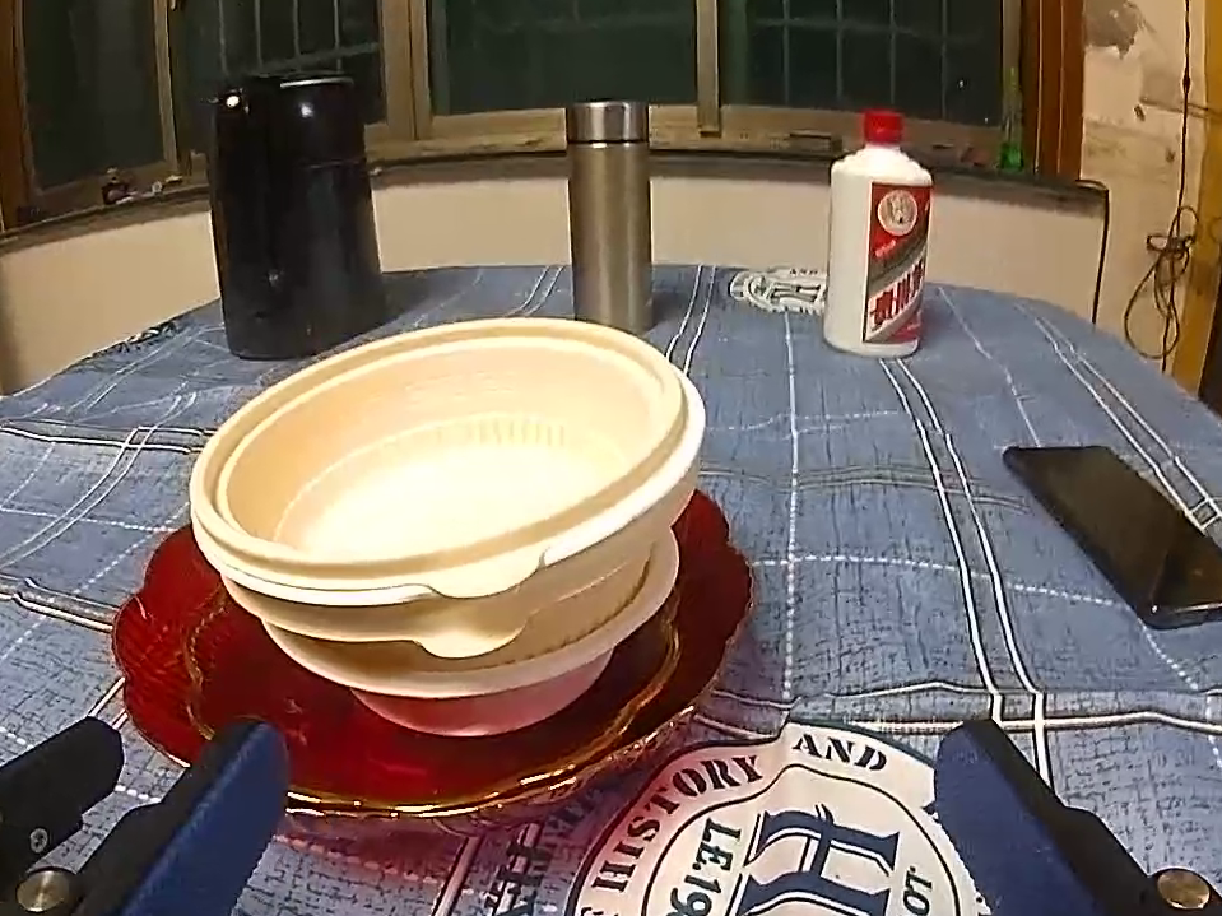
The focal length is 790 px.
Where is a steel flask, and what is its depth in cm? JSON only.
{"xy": [609, 213], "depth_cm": 58.5}
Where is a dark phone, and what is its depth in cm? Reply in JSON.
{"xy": [1129, 531], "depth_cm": 31.5}
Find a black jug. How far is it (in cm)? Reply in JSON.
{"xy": [294, 213], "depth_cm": 56.7}
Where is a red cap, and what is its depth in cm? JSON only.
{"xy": [884, 129], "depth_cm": 50.7}
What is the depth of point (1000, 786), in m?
0.089
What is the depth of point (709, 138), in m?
1.392
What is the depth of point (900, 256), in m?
0.525
